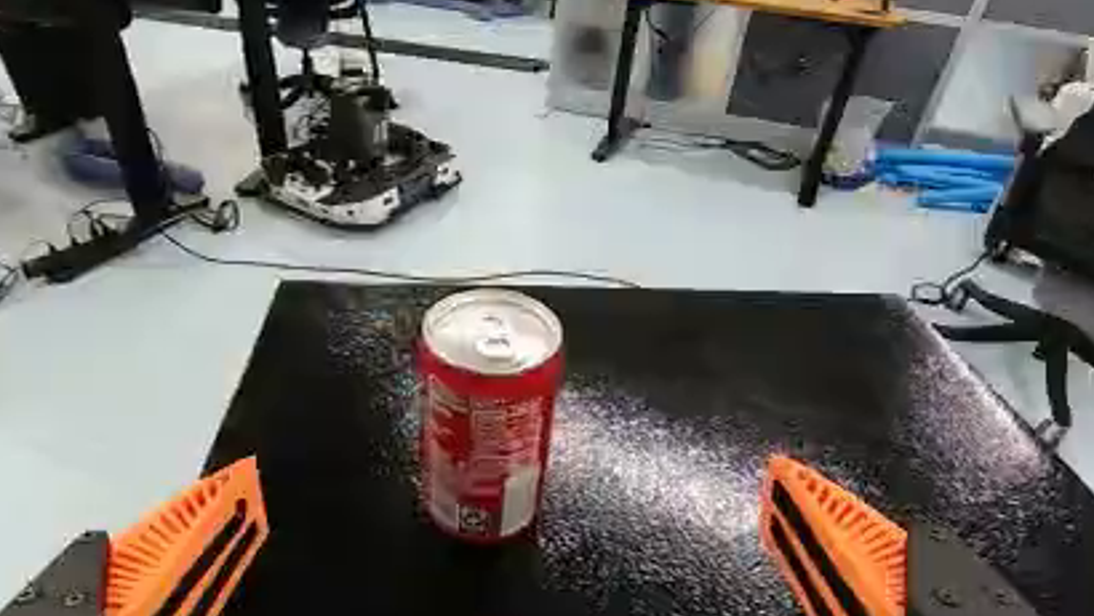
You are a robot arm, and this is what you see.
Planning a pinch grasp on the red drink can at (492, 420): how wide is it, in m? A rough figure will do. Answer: approx. 0.06 m
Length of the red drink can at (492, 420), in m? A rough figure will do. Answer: approx. 0.12 m
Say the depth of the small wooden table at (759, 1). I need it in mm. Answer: approx. 2256 mm
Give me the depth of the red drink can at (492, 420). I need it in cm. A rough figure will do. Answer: approx. 25 cm
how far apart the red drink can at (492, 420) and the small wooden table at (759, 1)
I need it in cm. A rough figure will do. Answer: approx. 252 cm
